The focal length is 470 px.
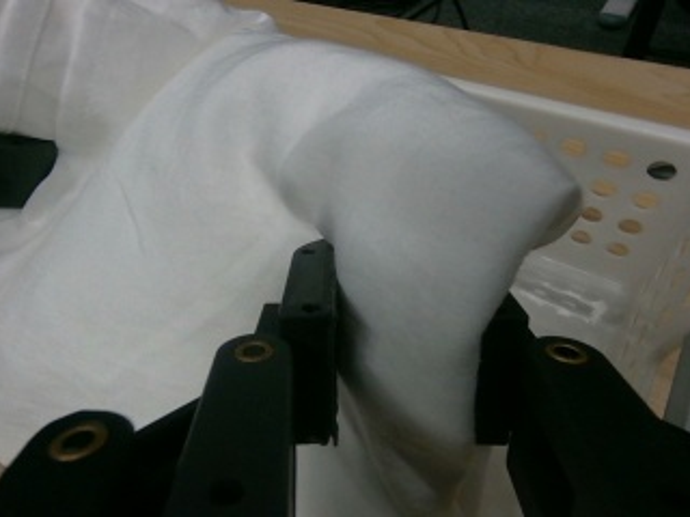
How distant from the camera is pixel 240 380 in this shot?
0.212 feet

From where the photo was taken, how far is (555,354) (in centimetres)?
7.2

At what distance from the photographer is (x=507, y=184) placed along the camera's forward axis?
72 mm

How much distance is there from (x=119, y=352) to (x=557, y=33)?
1432mm

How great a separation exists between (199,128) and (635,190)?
0.157 meters

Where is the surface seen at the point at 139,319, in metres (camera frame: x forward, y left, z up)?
(0.120, 0.053, -0.016)

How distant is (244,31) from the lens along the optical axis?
15.2 cm

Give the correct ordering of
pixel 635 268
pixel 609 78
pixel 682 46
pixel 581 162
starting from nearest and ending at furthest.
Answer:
pixel 581 162 → pixel 635 268 → pixel 609 78 → pixel 682 46

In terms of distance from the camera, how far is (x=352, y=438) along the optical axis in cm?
8.7

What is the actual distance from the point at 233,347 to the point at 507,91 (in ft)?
0.516

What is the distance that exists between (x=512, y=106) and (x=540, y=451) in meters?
0.146

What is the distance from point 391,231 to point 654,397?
0.546 feet

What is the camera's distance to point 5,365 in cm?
12.7

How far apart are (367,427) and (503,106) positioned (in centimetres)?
14.2

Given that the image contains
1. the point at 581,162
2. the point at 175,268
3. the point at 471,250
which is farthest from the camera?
the point at 581,162

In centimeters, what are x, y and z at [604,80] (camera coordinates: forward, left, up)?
(29.0, -16.0, 11.0)

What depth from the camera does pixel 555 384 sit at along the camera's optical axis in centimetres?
6.5

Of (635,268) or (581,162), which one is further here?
(635,268)

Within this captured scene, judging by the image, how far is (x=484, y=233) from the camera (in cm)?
7.4

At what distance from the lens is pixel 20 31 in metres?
0.131

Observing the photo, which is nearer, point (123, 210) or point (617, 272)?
point (123, 210)

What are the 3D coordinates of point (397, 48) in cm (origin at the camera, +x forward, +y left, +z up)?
(33.8, -3.8, 15.2)

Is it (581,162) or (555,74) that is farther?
(555,74)
